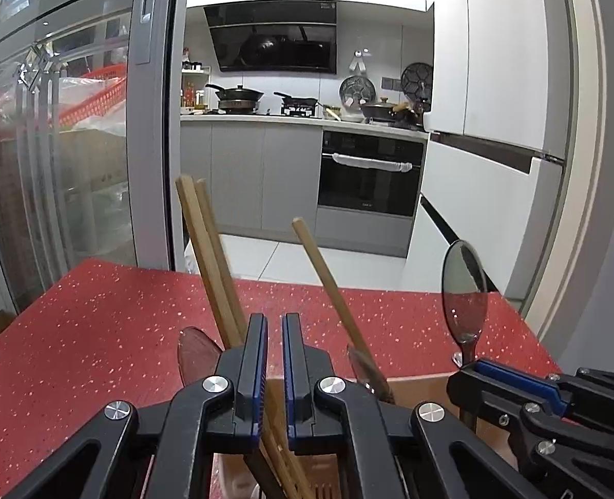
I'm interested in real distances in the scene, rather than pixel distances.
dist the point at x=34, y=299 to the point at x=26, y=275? 3.6 inches
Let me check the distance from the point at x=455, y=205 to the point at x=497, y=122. 12.7 inches
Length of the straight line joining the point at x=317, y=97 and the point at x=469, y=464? 91.7 inches
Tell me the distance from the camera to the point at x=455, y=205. 34.1 inches
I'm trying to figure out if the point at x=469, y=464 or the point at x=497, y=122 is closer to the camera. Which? The point at x=469, y=464
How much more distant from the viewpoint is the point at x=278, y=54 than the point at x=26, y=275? 51.3 inches
